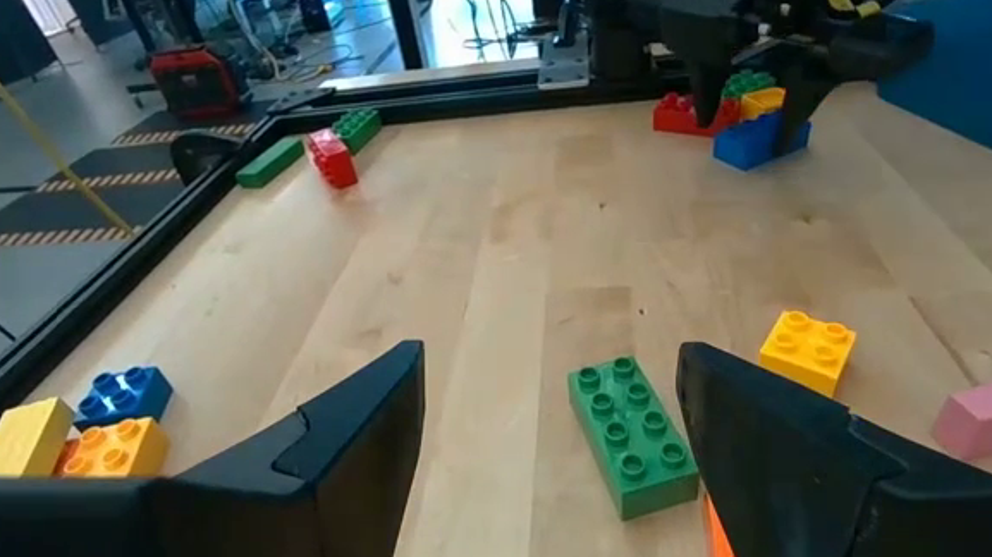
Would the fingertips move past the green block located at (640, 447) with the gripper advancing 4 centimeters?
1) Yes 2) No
2) No

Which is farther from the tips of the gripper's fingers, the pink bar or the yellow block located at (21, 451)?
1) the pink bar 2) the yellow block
2) the yellow block

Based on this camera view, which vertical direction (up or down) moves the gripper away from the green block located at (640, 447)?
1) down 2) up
2) up

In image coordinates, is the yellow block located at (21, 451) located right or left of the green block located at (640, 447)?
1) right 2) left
2) left

